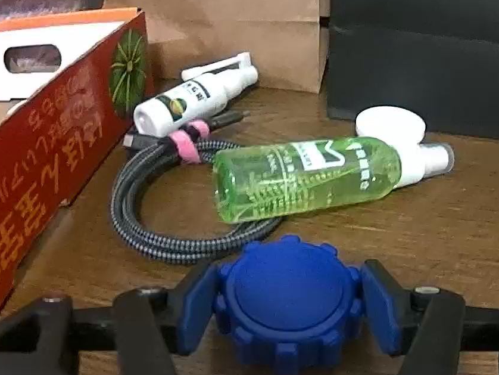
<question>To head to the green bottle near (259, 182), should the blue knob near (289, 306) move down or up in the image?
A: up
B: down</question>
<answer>A</answer>
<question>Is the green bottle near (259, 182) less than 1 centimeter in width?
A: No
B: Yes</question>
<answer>A</answer>
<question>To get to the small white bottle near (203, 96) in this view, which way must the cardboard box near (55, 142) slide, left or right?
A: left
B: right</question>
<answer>B</answer>
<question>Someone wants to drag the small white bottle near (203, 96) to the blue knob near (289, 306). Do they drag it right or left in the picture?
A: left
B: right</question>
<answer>B</answer>
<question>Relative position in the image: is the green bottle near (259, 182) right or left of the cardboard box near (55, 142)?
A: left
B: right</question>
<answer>B</answer>
